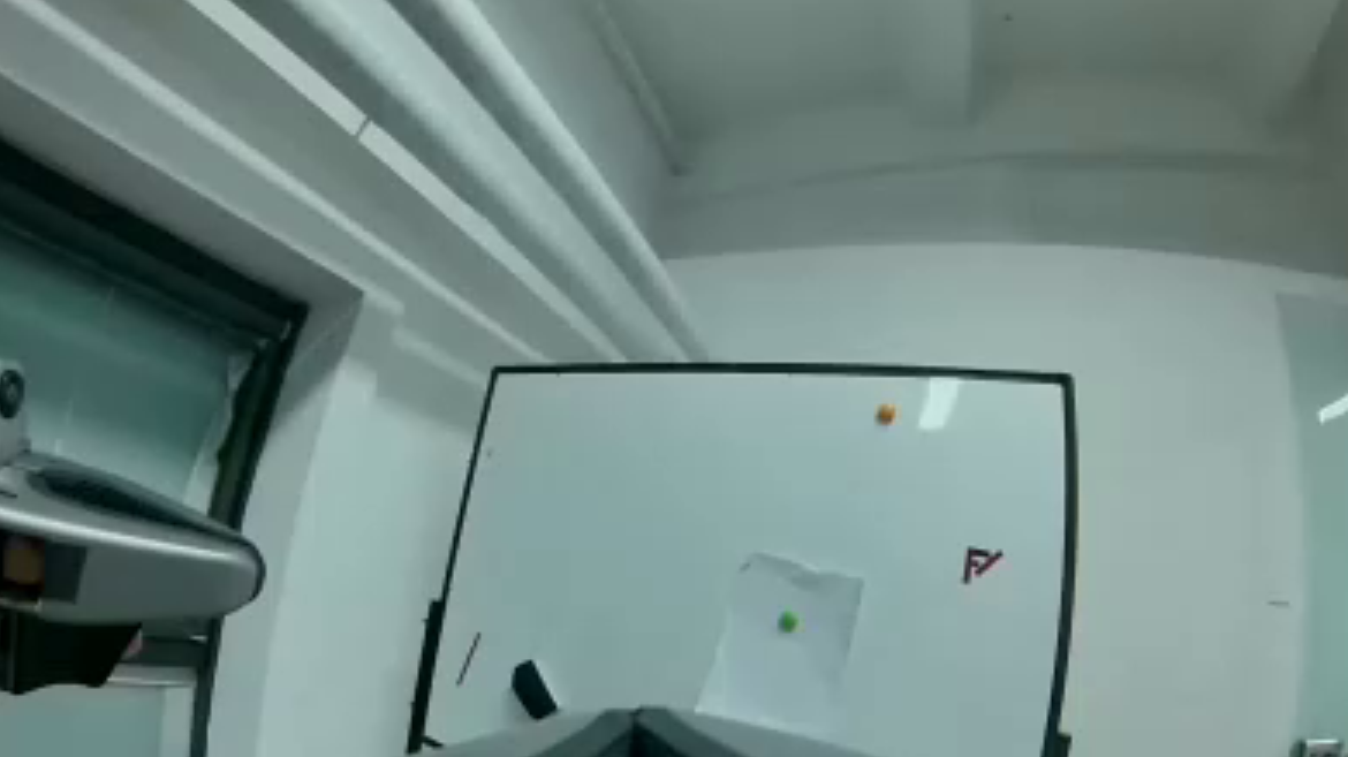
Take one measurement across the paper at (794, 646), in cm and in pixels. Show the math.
Real span ≈ 20.6 cm
Edge pixels: (722, 630), (844, 657)
Apparent span = sqrt((844 - 722)^2 + (657 - 630)^2) = 125 px
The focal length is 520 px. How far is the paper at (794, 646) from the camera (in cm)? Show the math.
Distance = focal length * real span / apparent span = 520 * 20.6 / 125 = 85.7 cm
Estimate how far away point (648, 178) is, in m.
2.15
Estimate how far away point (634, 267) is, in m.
1.25
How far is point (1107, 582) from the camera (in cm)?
110.8
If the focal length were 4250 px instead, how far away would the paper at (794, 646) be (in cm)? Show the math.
Distance = focal length * real span / apparent span = 4250 * 20.6 / 125 = 700.4 cm
